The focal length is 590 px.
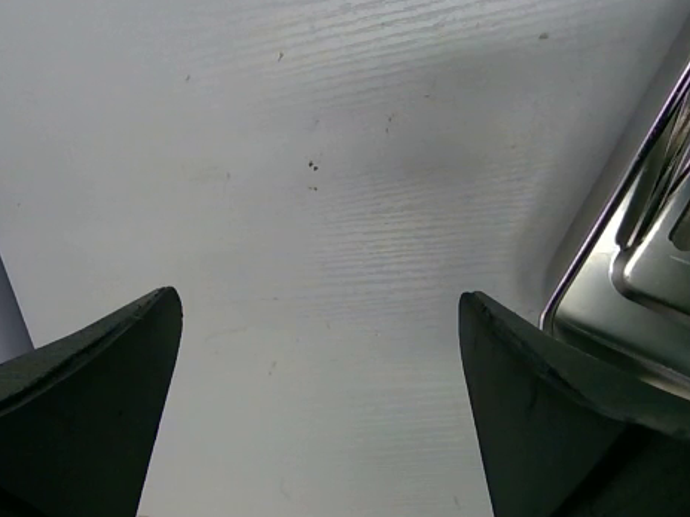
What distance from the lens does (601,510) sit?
7.0 cm

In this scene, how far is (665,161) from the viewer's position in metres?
0.243

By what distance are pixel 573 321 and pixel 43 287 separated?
0.893 ft

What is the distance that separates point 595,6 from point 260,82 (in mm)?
143

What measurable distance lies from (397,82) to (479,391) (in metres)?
0.159

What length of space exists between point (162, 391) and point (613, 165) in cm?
20.5

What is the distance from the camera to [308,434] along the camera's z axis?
0.320 m

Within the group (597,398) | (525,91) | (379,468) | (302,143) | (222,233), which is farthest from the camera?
(379,468)

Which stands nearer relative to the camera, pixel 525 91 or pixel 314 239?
pixel 525 91

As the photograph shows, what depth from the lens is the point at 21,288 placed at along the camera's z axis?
31.5cm

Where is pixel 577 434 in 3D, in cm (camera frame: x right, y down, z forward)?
(3.0, 2.3, 7.7)

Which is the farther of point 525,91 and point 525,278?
point 525,278

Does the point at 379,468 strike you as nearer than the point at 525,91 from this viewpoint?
No

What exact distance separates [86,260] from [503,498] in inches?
10.09

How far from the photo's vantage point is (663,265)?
0.258 metres

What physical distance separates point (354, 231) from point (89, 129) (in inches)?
5.41

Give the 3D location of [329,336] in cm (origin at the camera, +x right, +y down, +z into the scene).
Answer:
(-0.8, 3.9, 29.8)

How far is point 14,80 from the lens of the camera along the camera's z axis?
0.276m

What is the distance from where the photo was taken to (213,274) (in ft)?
0.970

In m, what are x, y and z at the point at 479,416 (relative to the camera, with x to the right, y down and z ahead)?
(0.030, 0.035, 0.132)

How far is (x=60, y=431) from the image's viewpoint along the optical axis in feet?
0.289

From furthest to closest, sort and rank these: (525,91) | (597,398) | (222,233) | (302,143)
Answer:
(222,233), (302,143), (525,91), (597,398)

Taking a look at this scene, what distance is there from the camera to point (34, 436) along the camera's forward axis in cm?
8.1
